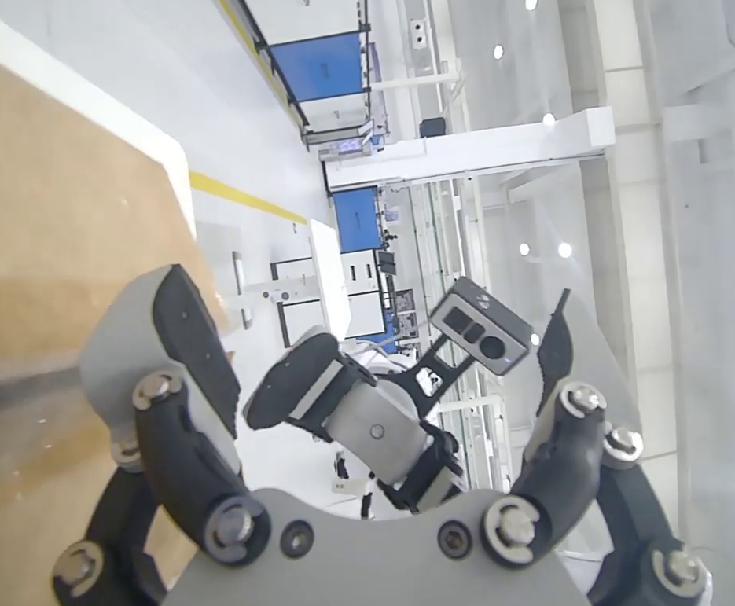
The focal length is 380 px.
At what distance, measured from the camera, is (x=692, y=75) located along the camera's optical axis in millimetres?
3682

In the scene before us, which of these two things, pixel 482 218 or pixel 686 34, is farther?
pixel 482 218

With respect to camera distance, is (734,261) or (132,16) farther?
(734,261)

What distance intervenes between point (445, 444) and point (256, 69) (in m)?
3.86

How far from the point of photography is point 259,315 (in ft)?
8.87

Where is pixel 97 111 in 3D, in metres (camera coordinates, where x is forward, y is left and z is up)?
(0.395, 0.303, 0.213)

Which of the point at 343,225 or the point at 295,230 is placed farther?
the point at 343,225

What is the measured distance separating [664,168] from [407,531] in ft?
19.60

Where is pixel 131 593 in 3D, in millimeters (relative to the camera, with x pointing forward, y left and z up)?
(67, 42, -52)

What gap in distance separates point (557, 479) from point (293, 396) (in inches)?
6.11

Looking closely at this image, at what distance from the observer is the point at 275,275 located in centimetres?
311.7

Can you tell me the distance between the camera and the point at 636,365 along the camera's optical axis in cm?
478.7

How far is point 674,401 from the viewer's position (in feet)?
15.72

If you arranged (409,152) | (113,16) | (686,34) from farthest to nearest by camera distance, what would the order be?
(409,152)
(686,34)
(113,16)

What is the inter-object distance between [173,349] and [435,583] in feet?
0.23

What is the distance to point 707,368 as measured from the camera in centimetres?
418.1

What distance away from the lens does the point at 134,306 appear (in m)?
0.09

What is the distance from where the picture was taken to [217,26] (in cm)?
241.6

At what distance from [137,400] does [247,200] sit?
2889 millimetres

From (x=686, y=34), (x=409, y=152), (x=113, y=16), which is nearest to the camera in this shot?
(x=113, y=16)

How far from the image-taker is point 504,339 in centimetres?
24.7

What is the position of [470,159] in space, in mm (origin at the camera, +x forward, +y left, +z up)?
(5051, -1434, 1990)

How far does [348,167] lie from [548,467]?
233.95 inches
